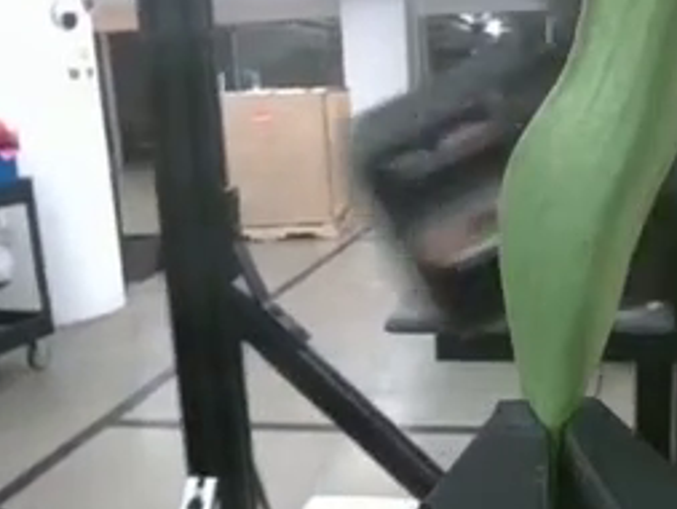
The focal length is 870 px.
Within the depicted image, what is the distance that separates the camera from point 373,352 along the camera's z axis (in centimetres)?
357.8

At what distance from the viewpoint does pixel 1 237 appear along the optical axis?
377.4 centimetres

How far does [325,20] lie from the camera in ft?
15.41

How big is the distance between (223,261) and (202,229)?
2.3 cm

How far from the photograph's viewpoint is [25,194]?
3702 millimetres

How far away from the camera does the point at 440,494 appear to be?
0.08 metres

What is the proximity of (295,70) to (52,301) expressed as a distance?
1.71 metres

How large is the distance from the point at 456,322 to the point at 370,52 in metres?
4.66

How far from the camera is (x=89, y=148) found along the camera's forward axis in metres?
4.09

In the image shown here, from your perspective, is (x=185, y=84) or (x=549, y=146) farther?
(x=185, y=84)

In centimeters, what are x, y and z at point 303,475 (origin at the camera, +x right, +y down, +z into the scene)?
(-9.4, 64.9, 257.5)

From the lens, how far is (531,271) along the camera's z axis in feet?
0.34

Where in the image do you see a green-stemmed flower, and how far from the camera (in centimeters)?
(608, 148), 9.9 centimeters

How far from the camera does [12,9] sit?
3899mm

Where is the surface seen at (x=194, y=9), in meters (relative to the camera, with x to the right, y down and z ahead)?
(-0.080, -0.139, 0.517)

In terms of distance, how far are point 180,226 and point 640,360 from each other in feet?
2.21

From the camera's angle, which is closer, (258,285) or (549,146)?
(549,146)
